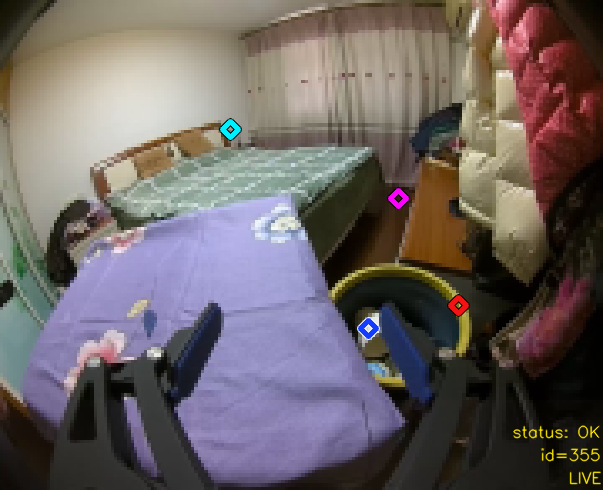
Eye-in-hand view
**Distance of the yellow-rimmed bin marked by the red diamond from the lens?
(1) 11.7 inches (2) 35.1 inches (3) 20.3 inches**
(1) 11.7 inches

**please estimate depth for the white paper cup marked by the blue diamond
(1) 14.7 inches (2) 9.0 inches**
(1) 14.7 inches

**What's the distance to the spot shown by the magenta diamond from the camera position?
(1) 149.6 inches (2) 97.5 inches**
(2) 97.5 inches

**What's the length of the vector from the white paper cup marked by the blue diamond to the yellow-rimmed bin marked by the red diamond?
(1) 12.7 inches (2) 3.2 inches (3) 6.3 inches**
(3) 6.3 inches

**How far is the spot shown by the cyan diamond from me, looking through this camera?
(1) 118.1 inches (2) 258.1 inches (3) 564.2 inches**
(1) 118.1 inches

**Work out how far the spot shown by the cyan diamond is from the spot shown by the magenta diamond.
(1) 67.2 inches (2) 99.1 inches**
(2) 99.1 inches

